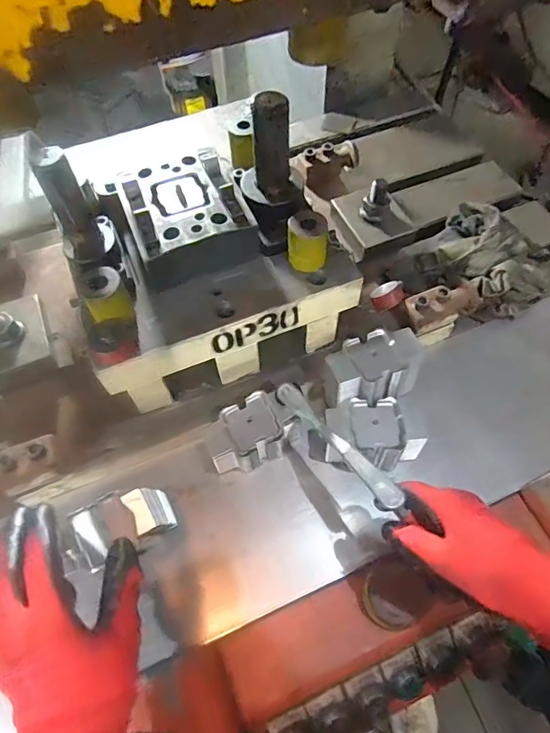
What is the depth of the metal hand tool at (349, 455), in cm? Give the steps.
Edges: (282, 384), (406, 515)
Physical span across the line of sight ≈ 16.3 cm
Span in the image = √((406 − 282)² + (515 − 384)²) = 180 px
Focal length ≈ 470 px
Depth = focal length × physical span ÷ span in the image = 470 × 16.3 ÷ 180 = 42.6 cm
